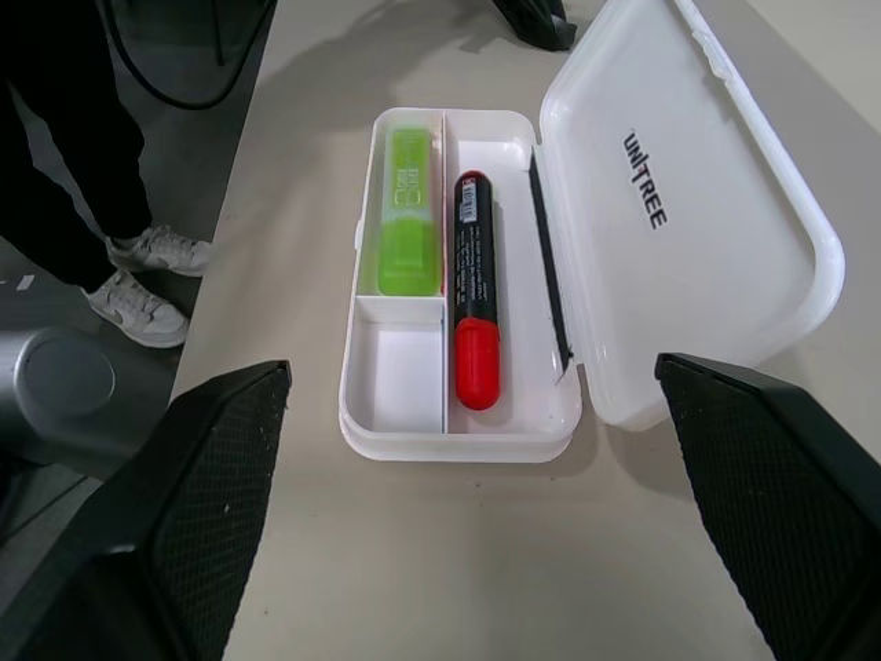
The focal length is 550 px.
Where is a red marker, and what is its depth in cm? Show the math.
Location: (475, 336)
Edges: (455, 291), (495, 290)
Apparent size = √((495 − 455)² + (291 − 290)²) = 40 px
Real size ≈ 1.6 cm
Depth = focal length × real size / apparent size = 550 × 1.6 / 40 = 22.0 cm
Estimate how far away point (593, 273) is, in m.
0.226
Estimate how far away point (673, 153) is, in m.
0.189
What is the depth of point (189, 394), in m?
0.077
